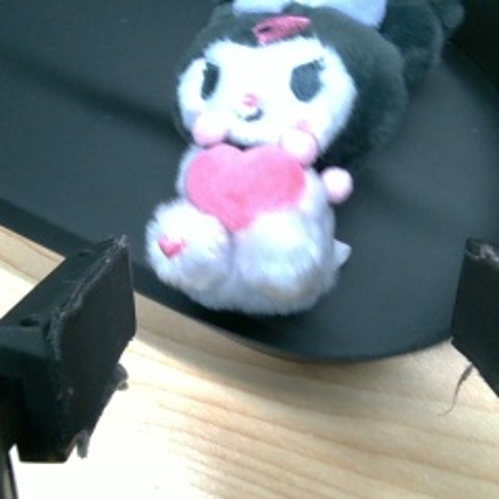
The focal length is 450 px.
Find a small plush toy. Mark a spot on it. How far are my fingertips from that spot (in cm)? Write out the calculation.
Where the fingertips would meet: at (292, 275), depth ~ 11.2 cm
Small plush toy: at (302, 69), depth ~ 12.9 cm
Forward = object depth - fingertip depth = 12.9 - 11.2 = 1.7 cm
Right of the fingertips ~ 0.4 cm
Down from the fingertips ~ -5.8 cm
Straight-line distance = sqrt(forward**2 + right**2 + down**2) = sqrt(1.7**2 + 0.4**2 + (-5.8)**2) = 6.1 cm
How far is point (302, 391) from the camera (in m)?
0.152
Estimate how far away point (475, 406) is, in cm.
14.8
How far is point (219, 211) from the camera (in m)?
0.117
